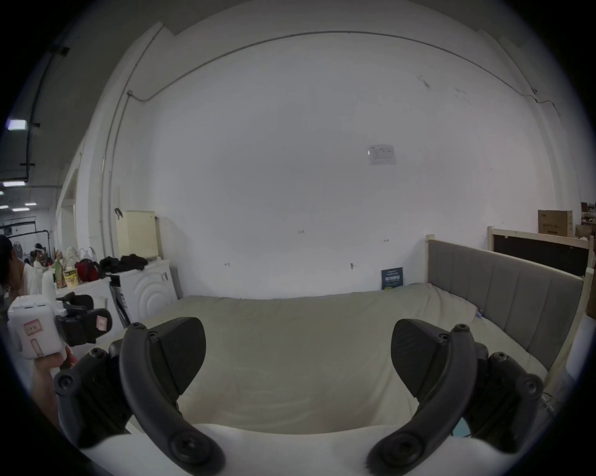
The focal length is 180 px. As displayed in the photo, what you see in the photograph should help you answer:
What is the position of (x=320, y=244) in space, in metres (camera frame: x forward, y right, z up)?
(1.263, 0.159, -0.044)

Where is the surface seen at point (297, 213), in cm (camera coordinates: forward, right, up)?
(127.2, -0.2, 18.1)

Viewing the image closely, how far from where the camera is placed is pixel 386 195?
116.4 cm

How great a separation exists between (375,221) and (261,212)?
85.2 centimetres

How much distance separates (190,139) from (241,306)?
5.330ft

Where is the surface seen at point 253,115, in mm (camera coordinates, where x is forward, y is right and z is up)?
(1256, -384, 1066)

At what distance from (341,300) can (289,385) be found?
0.716 metres

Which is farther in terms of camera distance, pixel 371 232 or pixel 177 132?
pixel 177 132

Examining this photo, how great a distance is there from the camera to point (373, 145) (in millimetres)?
1146

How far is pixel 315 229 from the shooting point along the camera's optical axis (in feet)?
4.139

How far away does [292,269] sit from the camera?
1.301 meters

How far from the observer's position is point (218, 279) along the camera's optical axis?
55.42 inches

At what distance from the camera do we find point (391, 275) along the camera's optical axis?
1198mm

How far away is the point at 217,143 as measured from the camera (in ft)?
4.345

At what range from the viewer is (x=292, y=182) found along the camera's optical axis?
4.136 feet

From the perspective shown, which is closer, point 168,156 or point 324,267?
point 324,267

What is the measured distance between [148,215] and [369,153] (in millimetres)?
2053

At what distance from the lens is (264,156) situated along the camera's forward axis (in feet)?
4.182

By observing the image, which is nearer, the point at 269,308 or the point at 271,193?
the point at 269,308

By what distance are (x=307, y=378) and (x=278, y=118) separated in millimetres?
1660

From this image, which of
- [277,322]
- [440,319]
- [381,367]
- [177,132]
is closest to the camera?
[381,367]

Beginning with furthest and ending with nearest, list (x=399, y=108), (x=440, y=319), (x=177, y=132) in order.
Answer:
(x=177, y=132), (x=399, y=108), (x=440, y=319)

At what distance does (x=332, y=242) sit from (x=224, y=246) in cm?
86.0
